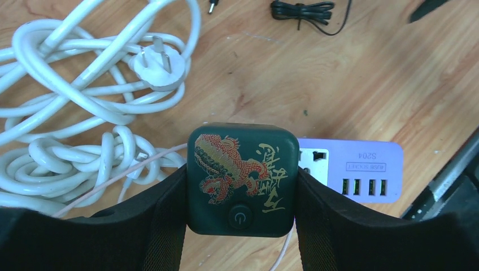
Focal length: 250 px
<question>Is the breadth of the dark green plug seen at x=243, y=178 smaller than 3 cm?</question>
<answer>No</answer>
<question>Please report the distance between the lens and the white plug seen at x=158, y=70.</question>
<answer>16.6 cm</answer>
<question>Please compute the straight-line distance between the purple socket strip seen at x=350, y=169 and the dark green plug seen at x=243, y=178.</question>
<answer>10.8 cm</answer>
